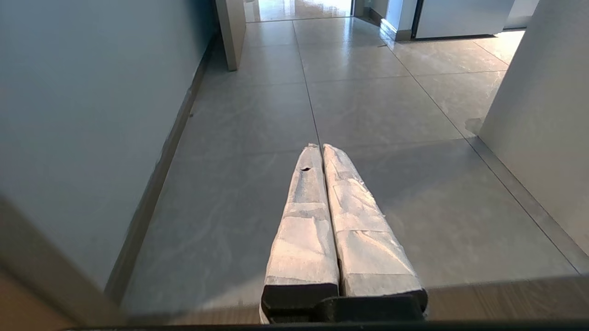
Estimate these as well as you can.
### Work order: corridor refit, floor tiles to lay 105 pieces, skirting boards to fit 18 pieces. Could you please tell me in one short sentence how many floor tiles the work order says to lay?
The work order says to lay 105 floor tiles.

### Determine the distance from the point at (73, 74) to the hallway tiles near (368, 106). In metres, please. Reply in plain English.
Somewhere around 1.19 m.

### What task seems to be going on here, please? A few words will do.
Moving through a hallway

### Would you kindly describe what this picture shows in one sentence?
Two gripper fingers wrapped in whitish tape point forward over a grey tiled floor, with pale walls on both sides and an open door ahead.

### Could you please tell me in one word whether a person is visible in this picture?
No

